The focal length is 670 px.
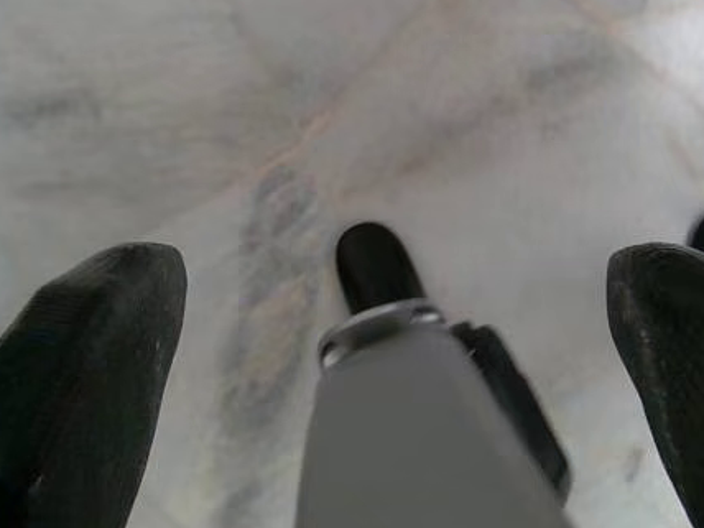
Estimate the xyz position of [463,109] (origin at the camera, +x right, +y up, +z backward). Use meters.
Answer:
(0.107, 0.149, -0.641)

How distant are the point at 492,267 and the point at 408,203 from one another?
0.100m

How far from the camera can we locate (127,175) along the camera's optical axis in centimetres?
66.1

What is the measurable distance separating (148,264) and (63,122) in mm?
648

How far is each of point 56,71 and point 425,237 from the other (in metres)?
0.407

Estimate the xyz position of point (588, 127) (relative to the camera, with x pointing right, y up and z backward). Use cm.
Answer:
(22.6, 13.0, -63.5)

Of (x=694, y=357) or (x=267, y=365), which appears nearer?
(x=694, y=357)

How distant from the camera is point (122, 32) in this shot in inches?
25.98

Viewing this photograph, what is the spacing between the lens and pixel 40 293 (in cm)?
7.6

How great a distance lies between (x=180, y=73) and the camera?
0.656 m

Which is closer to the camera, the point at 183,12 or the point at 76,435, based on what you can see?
the point at 76,435

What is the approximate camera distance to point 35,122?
668 millimetres

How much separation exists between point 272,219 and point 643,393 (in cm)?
57.0

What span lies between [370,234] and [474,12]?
24.0 cm

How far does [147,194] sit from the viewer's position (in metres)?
0.659

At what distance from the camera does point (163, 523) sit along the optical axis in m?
0.654

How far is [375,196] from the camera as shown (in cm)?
64.5

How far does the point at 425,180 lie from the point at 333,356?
1.151 feet

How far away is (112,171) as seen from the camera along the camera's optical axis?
66.2 cm

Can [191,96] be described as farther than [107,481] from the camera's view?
Yes

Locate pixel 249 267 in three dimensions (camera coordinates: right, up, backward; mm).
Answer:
(-99, -4, -651)
